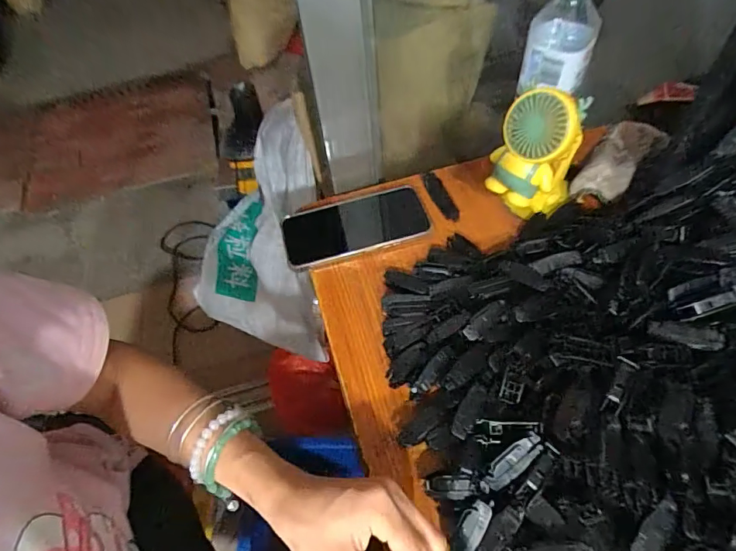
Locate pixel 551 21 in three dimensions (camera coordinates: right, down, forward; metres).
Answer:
(0.196, -0.272, 0.470)

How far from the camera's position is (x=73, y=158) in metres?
1.62

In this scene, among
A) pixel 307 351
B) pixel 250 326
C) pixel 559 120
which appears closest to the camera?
pixel 559 120

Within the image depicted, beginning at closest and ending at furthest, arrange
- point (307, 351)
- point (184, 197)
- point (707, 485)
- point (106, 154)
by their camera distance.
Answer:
1. point (707, 485)
2. point (307, 351)
3. point (184, 197)
4. point (106, 154)

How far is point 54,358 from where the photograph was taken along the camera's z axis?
0.974 ft

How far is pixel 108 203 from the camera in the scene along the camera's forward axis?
1.48 metres

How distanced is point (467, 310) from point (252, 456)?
0.22 metres

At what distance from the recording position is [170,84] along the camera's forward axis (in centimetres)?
181.8

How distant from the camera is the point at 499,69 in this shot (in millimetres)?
1002

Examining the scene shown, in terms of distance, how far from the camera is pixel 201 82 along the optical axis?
1766 millimetres

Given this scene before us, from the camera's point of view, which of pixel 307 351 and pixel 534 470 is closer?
pixel 534 470

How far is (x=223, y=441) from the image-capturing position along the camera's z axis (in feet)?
1.08

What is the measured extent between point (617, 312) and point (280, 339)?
578 millimetres

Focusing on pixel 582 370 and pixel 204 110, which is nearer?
pixel 582 370

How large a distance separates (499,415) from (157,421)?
278mm

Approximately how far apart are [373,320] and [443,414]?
0.12m

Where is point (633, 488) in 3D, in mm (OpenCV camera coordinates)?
(177, 142, 292)

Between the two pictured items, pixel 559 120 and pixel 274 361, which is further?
pixel 274 361

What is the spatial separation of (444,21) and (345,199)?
39.1 cm

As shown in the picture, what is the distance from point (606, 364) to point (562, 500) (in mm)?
101

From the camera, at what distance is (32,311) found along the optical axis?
285mm

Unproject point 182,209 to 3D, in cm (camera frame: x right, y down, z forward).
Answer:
(-58.5, -20.9, 138.5)

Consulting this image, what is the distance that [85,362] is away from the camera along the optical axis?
0.32 metres
